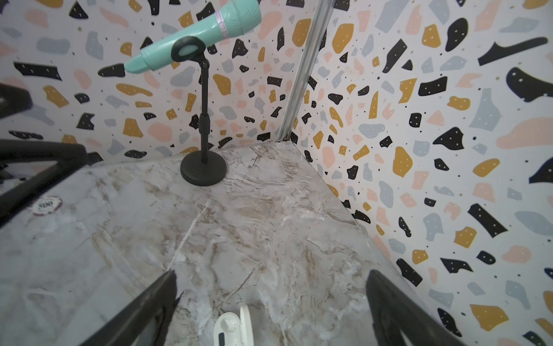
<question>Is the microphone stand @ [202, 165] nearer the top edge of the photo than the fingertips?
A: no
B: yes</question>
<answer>B: yes</answer>
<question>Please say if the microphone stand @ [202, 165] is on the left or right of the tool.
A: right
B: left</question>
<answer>B: left</answer>
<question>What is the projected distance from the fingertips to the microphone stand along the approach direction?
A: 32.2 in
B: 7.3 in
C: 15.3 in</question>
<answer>C: 15.3 in</answer>
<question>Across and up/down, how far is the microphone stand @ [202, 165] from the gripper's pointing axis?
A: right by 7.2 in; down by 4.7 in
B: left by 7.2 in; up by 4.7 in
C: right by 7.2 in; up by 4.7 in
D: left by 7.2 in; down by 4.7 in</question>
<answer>D: left by 7.2 in; down by 4.7 in</answer>
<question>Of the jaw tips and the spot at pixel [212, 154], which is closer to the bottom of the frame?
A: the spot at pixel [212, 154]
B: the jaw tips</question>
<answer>B: the jaw tips</answer>
